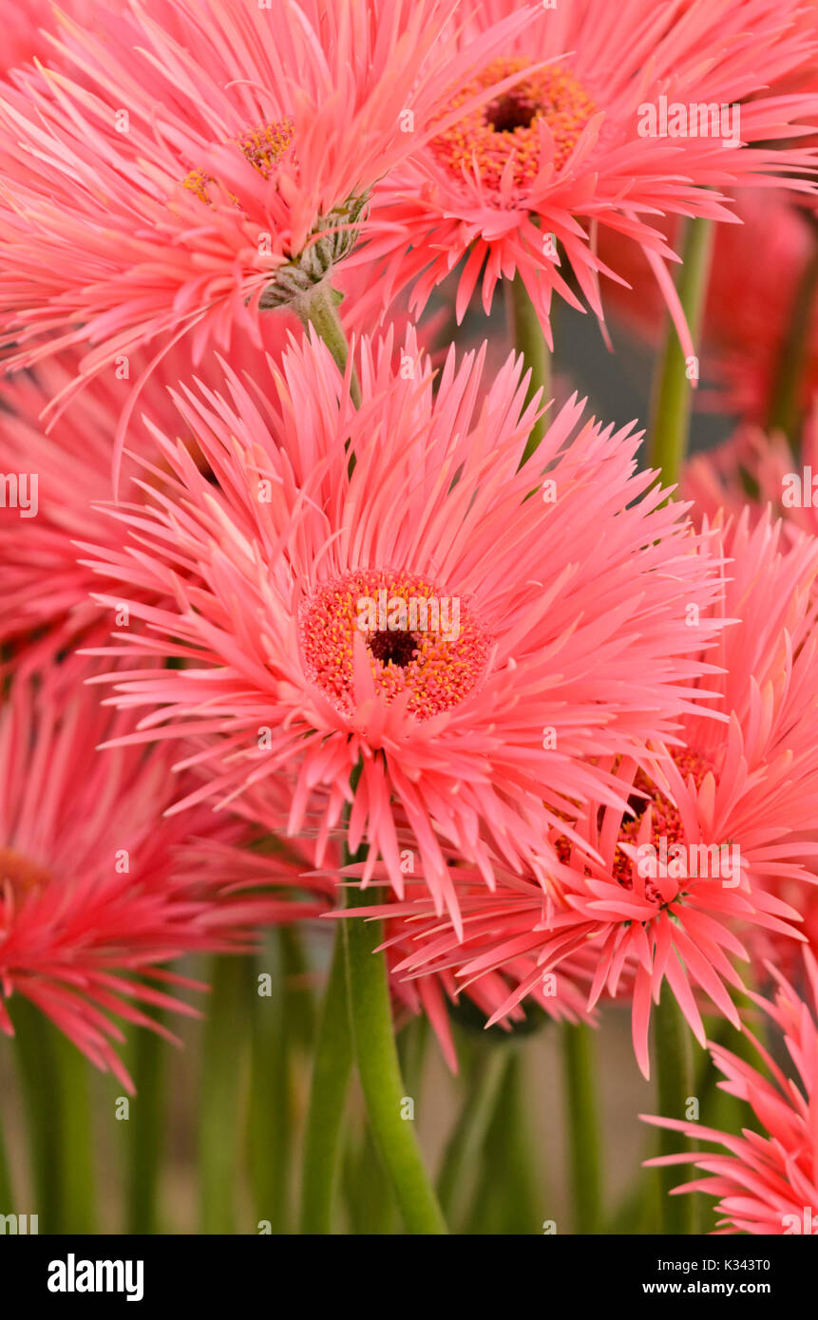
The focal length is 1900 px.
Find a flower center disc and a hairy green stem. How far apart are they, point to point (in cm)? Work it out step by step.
Flower center disc: pixel (394, 640), depth ≈ 33.9 cm
Hairy green stem: pixel (384, 1070), depth ≈ 32.1 cm
Difference across the image ≈ 7.3 cm
Depth difference = 33.9 - 32.1 = 1.8 cm
Straight-line distance = √(difference across the image² + depth difference²) = √(7.3² + 1.8²) = 7.5 cm
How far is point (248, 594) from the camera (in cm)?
28.8
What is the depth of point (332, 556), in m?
0.34
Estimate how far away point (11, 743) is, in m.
0.42
